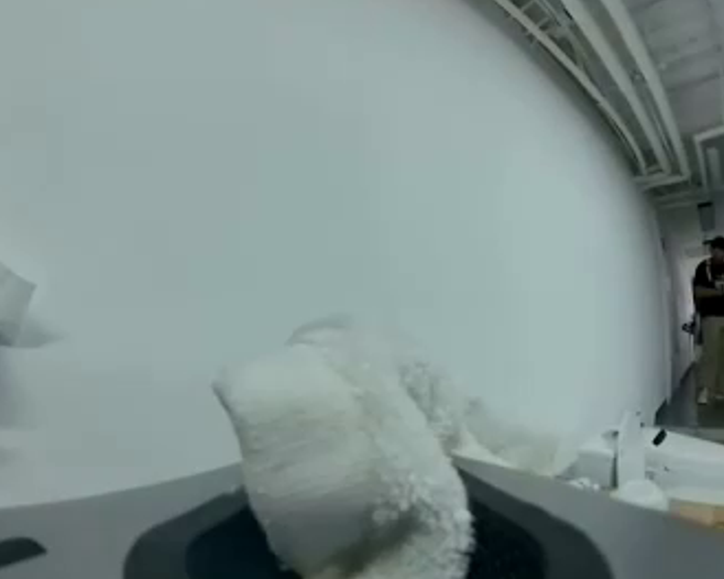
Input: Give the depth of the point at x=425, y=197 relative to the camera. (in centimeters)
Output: 77.1 centimeters.
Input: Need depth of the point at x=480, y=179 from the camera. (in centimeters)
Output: 91.9 centimeters.
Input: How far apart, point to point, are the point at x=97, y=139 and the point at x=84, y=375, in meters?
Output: 0.343 meters.
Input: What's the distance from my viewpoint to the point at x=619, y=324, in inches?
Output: 61.7 inches.
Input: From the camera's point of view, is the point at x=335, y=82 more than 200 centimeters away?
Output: No.
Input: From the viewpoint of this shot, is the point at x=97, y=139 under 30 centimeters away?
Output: No.
